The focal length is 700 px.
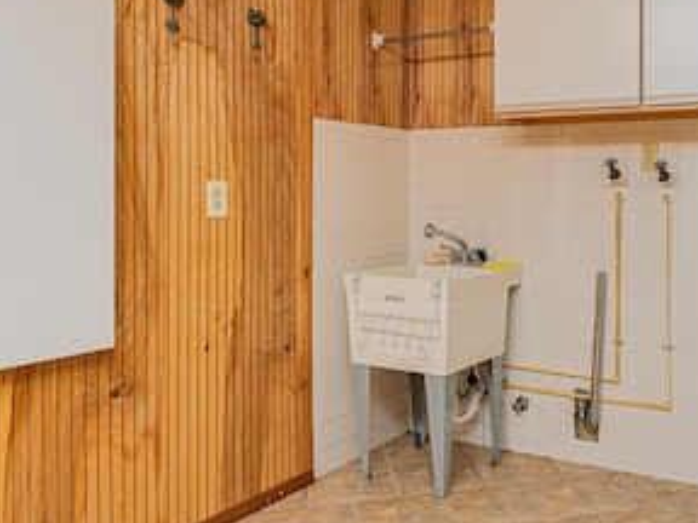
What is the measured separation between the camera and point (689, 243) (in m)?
2.71

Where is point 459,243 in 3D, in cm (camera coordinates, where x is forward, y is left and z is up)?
(336, -55, 9)

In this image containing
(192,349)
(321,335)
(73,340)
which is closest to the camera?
(73,340)

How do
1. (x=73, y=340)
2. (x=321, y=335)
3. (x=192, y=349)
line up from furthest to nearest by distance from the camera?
(x=321, y=335)
(x=192, y=349)
(x=73, y=340)

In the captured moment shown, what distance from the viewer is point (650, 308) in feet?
9.31

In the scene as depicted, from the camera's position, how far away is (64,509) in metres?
2.28

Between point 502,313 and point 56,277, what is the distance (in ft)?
5.76

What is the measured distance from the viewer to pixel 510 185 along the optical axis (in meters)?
3.24

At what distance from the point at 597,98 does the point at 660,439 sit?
58.5 inches

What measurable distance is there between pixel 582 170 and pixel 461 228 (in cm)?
68

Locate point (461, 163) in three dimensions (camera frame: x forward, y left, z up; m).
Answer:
(3.39, -0.57, 0.49)

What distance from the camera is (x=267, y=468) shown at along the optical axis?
289 centimetres

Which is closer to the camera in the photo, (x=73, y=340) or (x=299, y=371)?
(x=73, y=340)

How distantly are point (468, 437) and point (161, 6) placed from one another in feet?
7.56

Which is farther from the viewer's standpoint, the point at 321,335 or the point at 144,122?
the point at 321,335

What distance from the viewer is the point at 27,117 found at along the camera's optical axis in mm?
2030

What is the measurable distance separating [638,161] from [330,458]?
73.2 inches

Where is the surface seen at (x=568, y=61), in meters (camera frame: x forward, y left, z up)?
(2.67, -0.89, 0.81)

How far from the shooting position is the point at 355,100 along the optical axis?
3.23 m

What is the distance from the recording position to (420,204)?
11.6 feet

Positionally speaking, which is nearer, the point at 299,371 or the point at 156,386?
the point at 156,386

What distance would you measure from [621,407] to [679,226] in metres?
0.85

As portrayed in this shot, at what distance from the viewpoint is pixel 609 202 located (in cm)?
293
